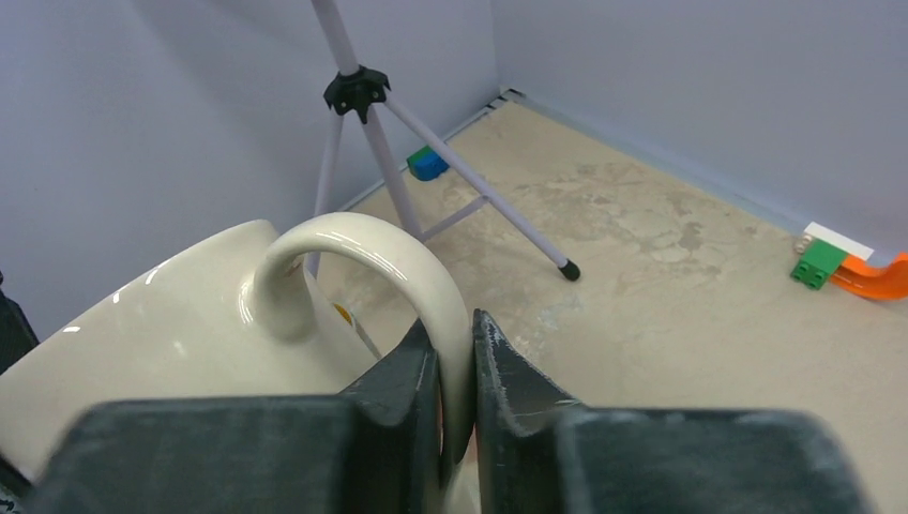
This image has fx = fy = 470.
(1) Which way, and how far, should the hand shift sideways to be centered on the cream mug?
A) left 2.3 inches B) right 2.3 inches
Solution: A
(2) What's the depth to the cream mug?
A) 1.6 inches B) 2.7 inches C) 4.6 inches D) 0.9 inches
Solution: C
